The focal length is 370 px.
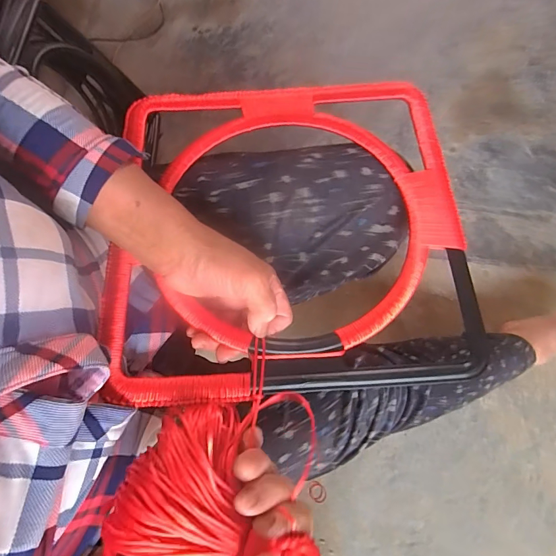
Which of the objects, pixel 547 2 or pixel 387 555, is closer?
pixel 387 555

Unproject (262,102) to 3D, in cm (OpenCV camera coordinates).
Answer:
(-1.8, -19.6, 41.4)

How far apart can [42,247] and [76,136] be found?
0.10m

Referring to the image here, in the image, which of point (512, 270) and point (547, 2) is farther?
point (547, 2)

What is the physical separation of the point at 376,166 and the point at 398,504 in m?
0.59

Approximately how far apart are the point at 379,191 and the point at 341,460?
12.45 inches

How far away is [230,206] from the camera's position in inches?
14.31

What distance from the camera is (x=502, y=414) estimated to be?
0.70 m

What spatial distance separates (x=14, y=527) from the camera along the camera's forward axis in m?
0.19

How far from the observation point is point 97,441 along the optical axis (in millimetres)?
268

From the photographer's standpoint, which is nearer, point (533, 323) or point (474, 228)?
point (533, 323)

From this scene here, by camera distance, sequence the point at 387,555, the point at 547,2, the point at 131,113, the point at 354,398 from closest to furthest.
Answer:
the point at 131,113, the point at 354,398, the point at 387,555, the point at 547,2

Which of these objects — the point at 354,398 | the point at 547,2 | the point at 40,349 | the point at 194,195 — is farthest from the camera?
the point at 547,2

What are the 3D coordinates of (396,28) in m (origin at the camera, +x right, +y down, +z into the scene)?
(0.324, -0.681, 1.015)

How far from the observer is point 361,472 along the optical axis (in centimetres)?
66.6

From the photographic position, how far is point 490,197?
885 millimetres

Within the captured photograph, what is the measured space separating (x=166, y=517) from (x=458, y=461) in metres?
0.63

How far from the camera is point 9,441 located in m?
0.21

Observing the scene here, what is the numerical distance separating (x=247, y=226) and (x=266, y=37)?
2.874 feet

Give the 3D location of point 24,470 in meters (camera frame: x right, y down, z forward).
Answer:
(-0.142, 0.108, 0.207)

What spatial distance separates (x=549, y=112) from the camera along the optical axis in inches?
37.66

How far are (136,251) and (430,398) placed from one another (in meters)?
0.45

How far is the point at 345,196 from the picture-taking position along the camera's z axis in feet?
1.22
